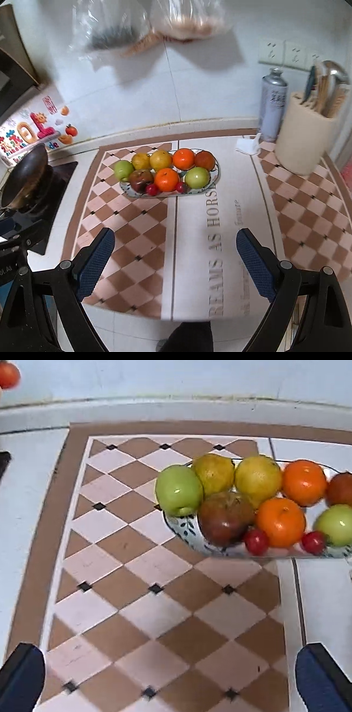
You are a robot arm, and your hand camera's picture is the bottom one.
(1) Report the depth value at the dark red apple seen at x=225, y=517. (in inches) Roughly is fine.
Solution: 15 in
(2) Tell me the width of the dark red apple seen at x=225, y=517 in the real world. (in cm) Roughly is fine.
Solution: 6 cm
